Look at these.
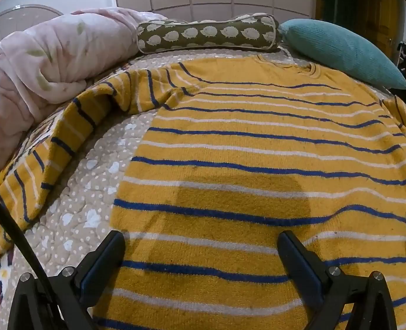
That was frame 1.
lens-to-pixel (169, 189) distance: 12.8 centimetres
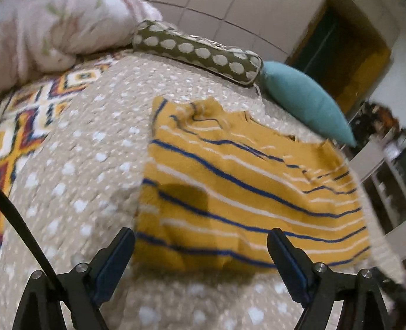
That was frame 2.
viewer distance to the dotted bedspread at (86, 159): 16.8 centimetres
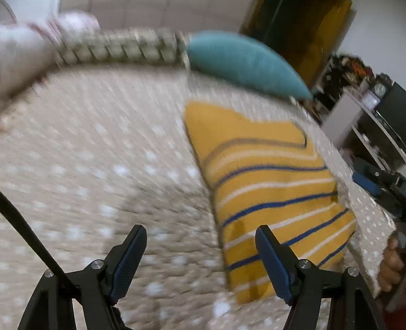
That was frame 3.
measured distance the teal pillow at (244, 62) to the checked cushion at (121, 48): 36.1 centimetres
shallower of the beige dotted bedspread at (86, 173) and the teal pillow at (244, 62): the beige dotted bedspread
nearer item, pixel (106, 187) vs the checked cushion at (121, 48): pixel (106, 187)
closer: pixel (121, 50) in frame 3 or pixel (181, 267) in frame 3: pixel (181, 267) in frame 3
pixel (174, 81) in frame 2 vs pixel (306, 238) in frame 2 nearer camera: pixel (306, 238) in frame 2
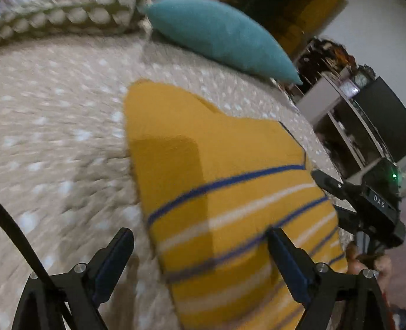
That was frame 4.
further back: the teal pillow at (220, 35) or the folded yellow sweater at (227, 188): the teal pillow
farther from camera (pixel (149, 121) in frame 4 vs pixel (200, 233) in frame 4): pixel (149, 121) in frame 4
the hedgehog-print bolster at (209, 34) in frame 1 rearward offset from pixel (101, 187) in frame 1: 27.5 centimetres
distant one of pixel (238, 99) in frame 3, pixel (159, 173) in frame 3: pixel (238, 99) in frame 3
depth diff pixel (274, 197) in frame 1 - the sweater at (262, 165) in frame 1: -2.0 centimetres
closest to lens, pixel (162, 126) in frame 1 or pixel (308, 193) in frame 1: pixel (308, 193) in frame 1
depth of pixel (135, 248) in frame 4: 12.2 centimetres
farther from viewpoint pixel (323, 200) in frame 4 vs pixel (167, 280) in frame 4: pixel (323, 200) in frame 4
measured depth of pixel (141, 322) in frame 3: 11.0 centimetres
